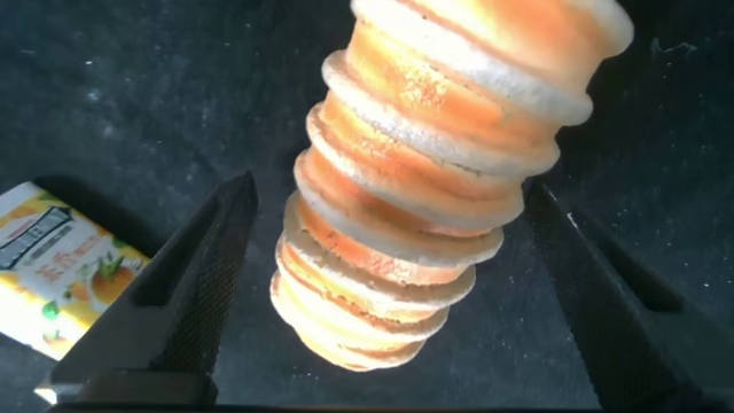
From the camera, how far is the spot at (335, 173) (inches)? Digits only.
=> 3.6
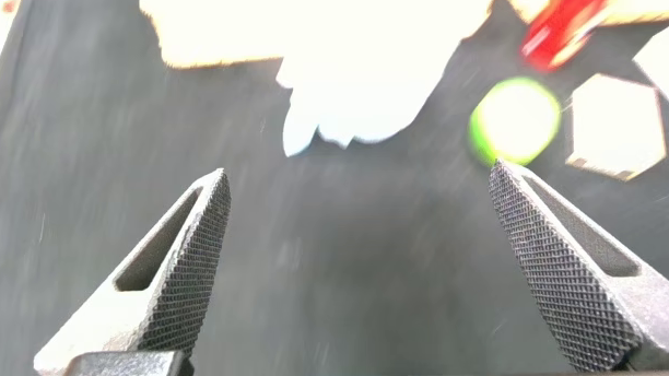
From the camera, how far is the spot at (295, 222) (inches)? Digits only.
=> 12.0
